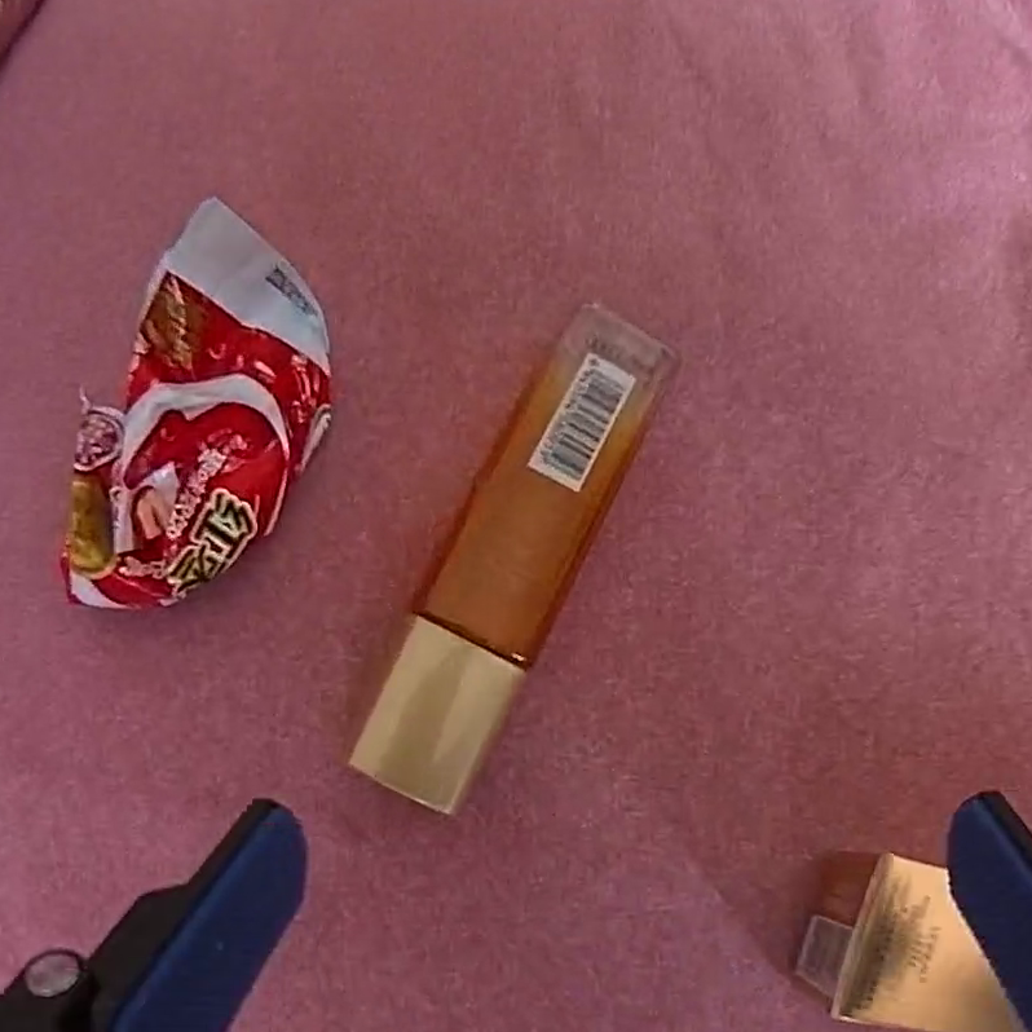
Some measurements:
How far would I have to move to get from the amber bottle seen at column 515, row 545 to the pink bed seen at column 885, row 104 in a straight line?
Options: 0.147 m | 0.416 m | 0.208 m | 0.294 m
0.208 m
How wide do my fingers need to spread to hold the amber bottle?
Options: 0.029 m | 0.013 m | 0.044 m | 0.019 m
0.029 m
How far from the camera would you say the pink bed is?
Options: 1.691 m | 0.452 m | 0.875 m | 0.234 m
0.234 m
